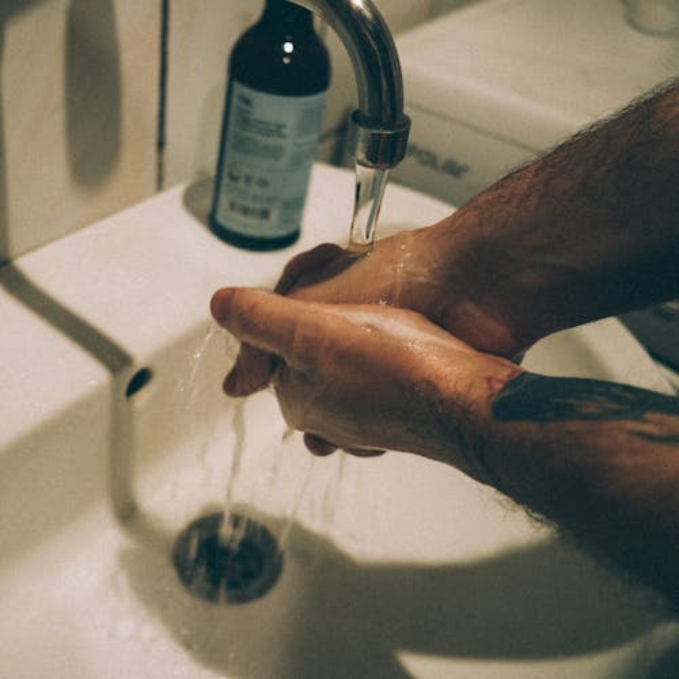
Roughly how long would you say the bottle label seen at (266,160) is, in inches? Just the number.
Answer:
3.4
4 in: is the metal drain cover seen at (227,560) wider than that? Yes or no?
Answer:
No
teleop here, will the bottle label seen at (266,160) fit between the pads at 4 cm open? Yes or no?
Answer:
No
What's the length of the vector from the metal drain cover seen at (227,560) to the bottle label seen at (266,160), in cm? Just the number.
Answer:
24.3
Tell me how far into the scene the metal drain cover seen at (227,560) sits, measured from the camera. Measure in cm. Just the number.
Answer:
70.6
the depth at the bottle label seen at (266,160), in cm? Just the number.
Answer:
69.1
